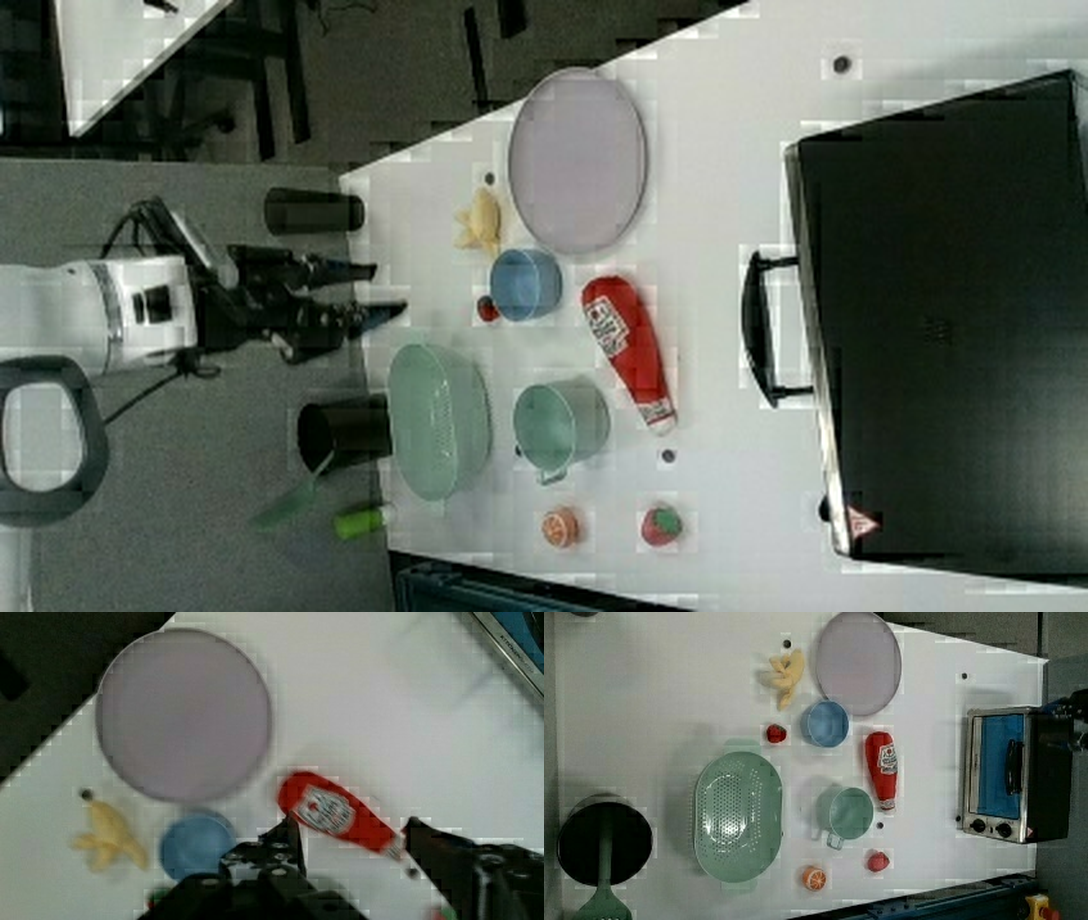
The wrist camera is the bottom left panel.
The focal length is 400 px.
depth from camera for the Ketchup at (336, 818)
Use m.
0.561 m.
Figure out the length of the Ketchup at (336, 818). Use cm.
18.8 cm.
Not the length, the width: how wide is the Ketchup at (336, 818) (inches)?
2.6 in.
